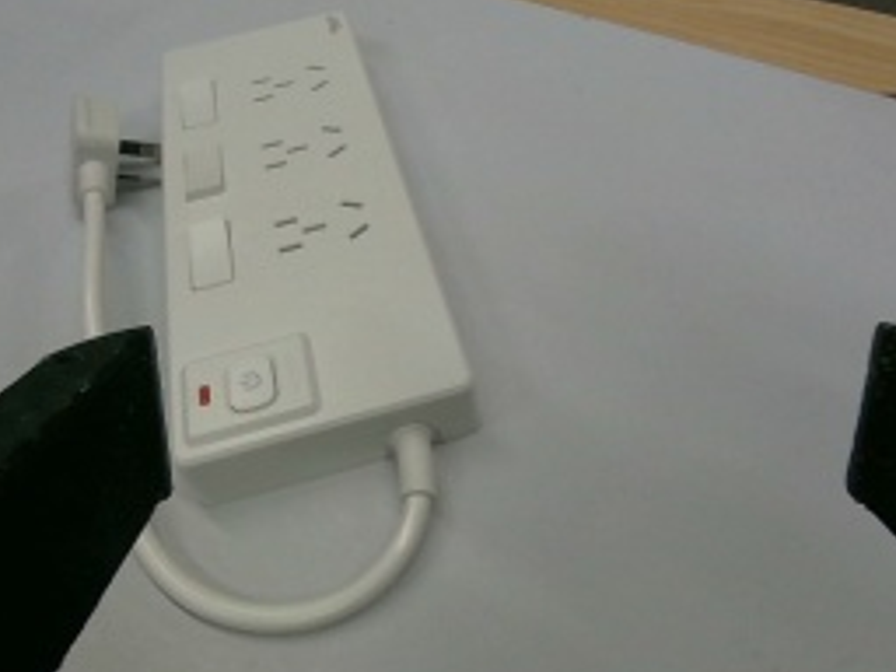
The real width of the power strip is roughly 0.083 m.
